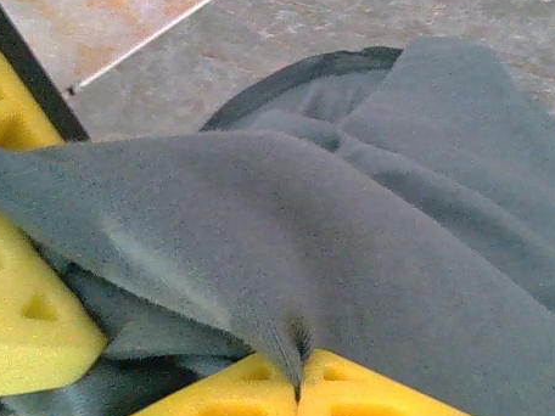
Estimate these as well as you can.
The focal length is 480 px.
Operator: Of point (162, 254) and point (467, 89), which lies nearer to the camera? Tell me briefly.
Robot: Point (162, 254) is closer to the camera.
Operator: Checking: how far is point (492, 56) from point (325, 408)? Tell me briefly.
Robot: Looks like 31.1 centimetres.
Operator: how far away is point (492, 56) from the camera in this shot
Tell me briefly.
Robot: That's 31.3 centimetres.
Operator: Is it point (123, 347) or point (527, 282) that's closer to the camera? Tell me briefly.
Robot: point (123, 347)
